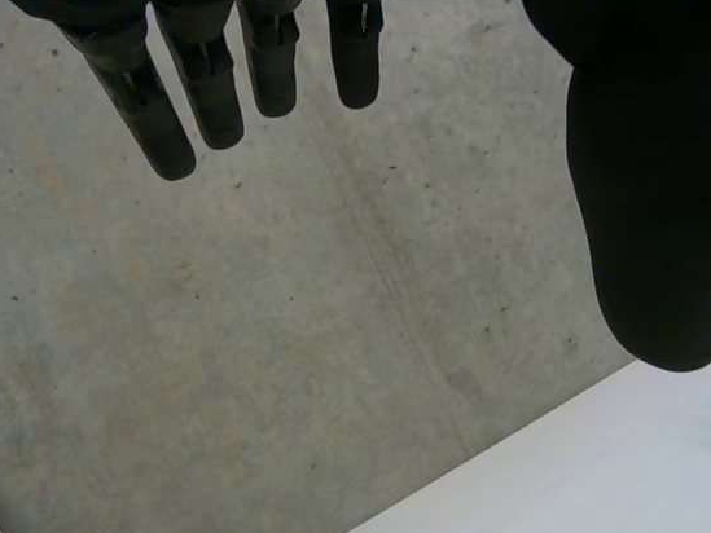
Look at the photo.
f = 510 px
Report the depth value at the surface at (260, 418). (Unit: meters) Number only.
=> 0.672
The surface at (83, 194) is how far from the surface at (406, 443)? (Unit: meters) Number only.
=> 0.543
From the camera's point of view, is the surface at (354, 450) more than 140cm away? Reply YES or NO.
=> NO
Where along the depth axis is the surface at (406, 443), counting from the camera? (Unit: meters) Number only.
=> 0.701
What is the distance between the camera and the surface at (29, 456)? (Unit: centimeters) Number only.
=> 62.4
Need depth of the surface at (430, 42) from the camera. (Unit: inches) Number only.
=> 30.3
